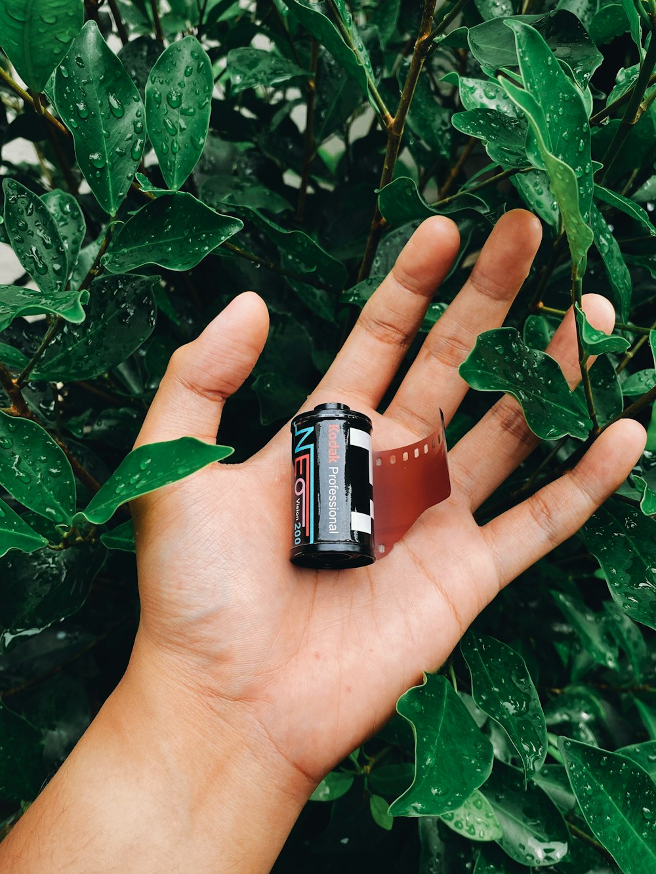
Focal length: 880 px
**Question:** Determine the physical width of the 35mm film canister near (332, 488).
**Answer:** 1.0 inches

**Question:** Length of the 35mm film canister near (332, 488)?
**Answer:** 2.0 inches

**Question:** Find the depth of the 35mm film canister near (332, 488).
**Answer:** 10.8 inches

